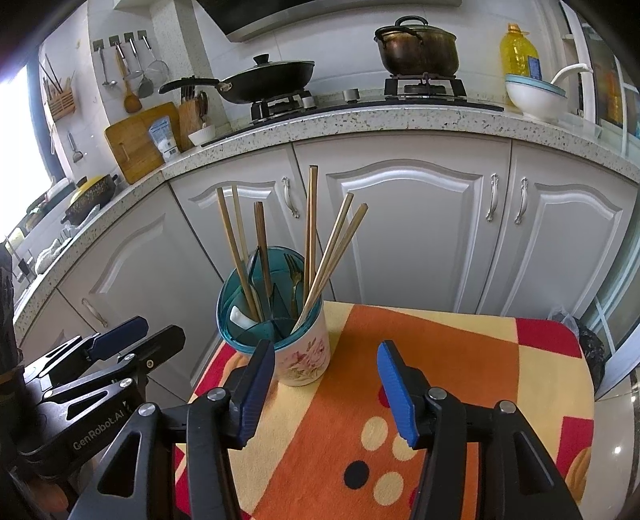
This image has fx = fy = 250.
The speckled counter seen at (360, 120) and the gold fork seen at (294, 272) sit about thirty centimetres from each other.
The range from the camera to the white ceramic spoon seen at (240, 316) is twenty-three centimetres.
As the crow flies, the white floral utensil holder seen at (308, 356) to the white ceramic spoon seen at (240, 316) is eight centimetres.
The estimated depth of the white floral utensil holder seen at (308, 356) from the camera is twenty-six centimetres.
